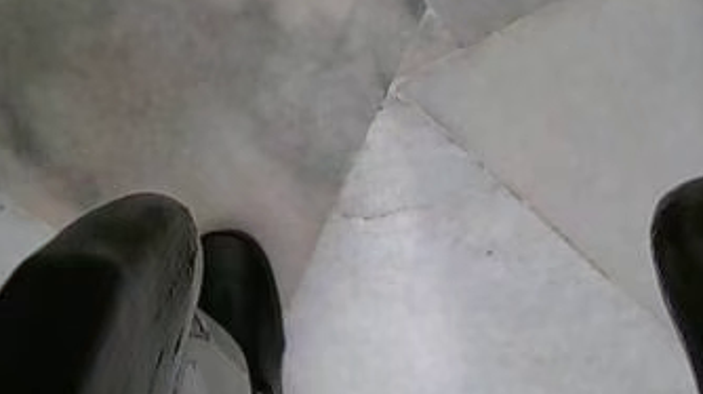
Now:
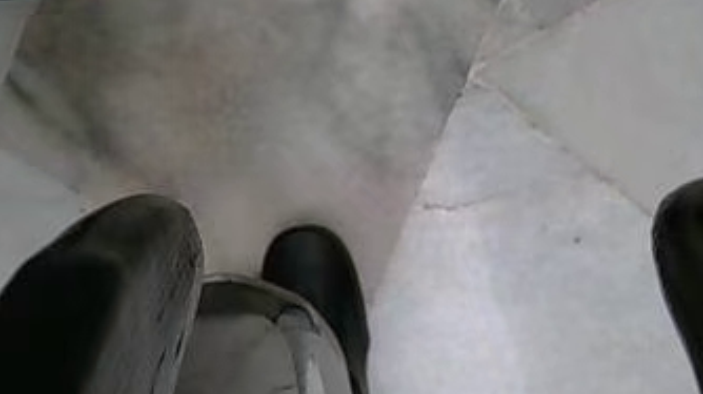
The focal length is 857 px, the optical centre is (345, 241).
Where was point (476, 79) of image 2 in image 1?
[397, 93]
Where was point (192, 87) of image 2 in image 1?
[117, 89]
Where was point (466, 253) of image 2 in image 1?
[382, 263]
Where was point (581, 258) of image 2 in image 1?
[493, 270]
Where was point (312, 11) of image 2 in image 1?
[239, 19]
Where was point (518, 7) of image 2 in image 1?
[439, 24]
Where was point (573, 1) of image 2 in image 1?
[492, 21]
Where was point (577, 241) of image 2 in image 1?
[490, 254]
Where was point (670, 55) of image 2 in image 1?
[583, 78]
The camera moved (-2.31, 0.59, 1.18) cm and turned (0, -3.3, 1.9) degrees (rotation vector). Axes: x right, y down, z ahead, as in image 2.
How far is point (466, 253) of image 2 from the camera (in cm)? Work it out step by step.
Match in image 1: (382, 263)
Lens distortion: small
Without the rotation = (382, 263) rotated by (0, 3.3, -1.9) degrees = (432, 261)
Disparity in x = 432 − 466 = -34 px
Pixels from centre = 432 − 345 = 87 px
Depth = (focal length × move right − pixels from centre × move ahead) ÷ disparity = (857 × (-2.31) − 87 × 1.18) ÷ (-34) = (-1979.67 − 102.66) ÷ (-34) = -2082.33 ÷ (-34) = 61.2 cm
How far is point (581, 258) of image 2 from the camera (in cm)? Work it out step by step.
Match in image 1: (493, 270)
Lens distortion: small
Without the rotation = (493, 270) rotated by (0, 3.3, -1.9) degrees = (545, 265)
Disparity in x = 545 − 581 = -36 px
Pixels from centre = 545 − 345 = 200 px
Depth = (focal length × move right − pixels from centre × move ahead) ÷ disparity = (857 × (-2.31) − 200 × 1.18) ÷ (-36) = (-1979.67 − 236) ÷ (-36) = -2215.67 ÷ (-36) = 61.5 cm
